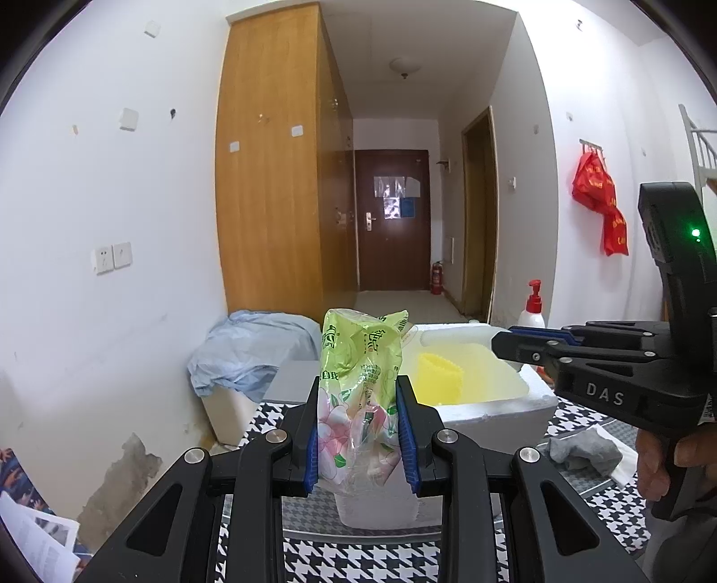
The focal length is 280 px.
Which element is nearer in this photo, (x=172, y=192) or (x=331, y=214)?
(x=172, y=192)

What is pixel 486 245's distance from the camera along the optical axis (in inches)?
95.82

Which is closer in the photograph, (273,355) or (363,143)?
(273,355)

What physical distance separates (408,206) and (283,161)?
8.846 ft

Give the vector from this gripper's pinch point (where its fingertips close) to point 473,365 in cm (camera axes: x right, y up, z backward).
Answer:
(12.9, -2.7, -16.1)

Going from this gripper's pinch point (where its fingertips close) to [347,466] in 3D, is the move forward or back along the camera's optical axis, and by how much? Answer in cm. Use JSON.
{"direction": "back", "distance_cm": 4.5}

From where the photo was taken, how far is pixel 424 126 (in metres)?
3.203

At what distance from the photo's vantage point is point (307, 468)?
71 millimetres

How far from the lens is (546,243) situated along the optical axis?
4.212 feet

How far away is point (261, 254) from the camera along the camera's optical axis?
1390 millimetres

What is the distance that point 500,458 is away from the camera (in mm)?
70

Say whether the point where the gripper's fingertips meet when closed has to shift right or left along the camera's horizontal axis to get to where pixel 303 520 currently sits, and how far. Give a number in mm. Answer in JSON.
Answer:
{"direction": "left", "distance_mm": 62}

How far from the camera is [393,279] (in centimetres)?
393.7

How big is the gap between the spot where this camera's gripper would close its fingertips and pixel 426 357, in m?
0.189

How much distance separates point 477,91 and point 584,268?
72.47 inches

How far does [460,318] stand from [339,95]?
2524 mm

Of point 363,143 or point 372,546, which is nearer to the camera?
point 372,546

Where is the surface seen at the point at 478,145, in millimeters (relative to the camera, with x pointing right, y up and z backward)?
(1193, 1689, -2246)

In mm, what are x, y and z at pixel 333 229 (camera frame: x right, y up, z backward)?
(-185, 558, -1824)

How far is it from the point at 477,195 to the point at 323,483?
9.651 ft

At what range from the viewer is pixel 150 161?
2.436 feet

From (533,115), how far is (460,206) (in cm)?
168.7

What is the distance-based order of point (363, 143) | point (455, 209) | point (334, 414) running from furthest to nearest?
1. point (363, 143)
2. point (455, 209)
3. point (334, 414)

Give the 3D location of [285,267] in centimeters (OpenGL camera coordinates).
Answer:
(-39.9, 23.3, -140.9)

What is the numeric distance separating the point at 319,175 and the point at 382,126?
276.0 cm

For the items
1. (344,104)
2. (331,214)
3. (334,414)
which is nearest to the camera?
(334,414)

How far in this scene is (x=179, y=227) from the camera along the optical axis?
102.0cm
